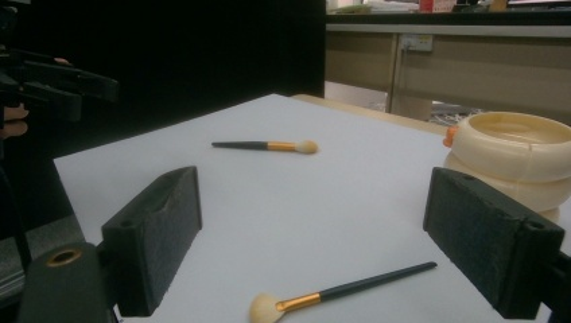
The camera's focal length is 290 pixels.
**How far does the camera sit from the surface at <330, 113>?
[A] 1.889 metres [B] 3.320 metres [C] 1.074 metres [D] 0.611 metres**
[D] 0.611 metres

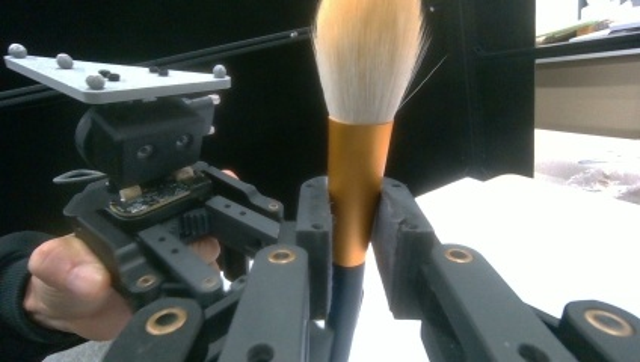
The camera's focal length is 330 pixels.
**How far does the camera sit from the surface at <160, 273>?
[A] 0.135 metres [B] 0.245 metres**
[A] 0.135 metres

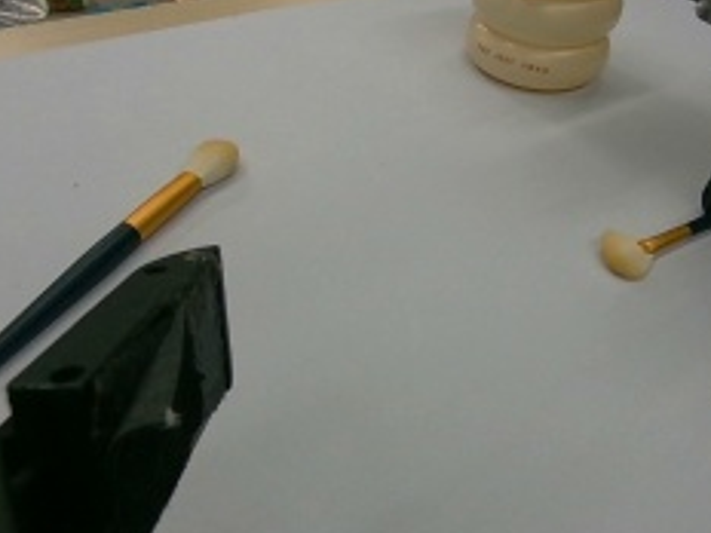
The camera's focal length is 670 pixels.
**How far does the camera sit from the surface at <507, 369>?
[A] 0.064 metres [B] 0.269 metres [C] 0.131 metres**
[B] 0.269 metres

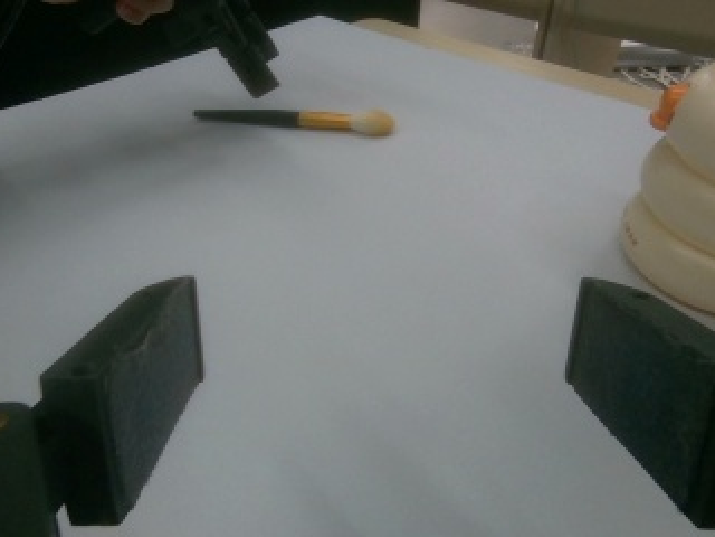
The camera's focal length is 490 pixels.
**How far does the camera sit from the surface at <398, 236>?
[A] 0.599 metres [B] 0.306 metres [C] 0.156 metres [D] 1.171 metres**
[B] 0.306 metres

